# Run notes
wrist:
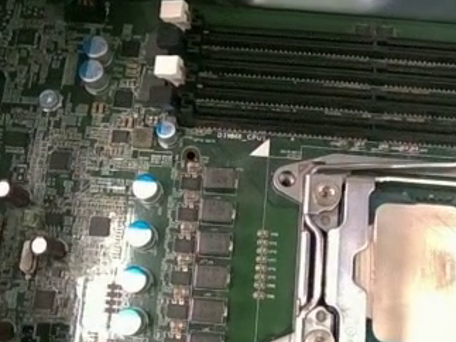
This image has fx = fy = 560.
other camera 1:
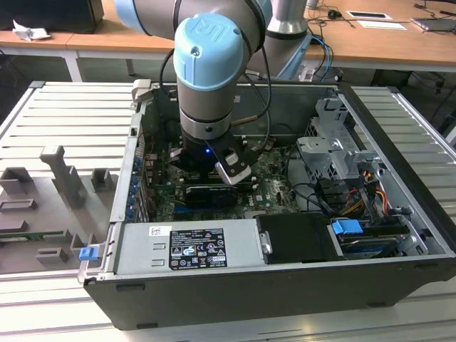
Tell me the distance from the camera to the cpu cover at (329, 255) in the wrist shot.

approximately 17.2 cm

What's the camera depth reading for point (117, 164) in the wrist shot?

approximately 18.7 cm

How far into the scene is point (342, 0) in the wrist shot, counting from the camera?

approximately 19.7 cm

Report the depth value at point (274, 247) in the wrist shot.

approximately 17.8 cm

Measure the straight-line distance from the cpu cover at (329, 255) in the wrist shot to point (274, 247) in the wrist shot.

approximately 1.8 cm

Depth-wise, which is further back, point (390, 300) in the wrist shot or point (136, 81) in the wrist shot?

point (136, 81) in the wrist shot

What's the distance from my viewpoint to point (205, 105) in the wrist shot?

approximately 18.7 cm

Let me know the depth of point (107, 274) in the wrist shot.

approximately 17.8 cm

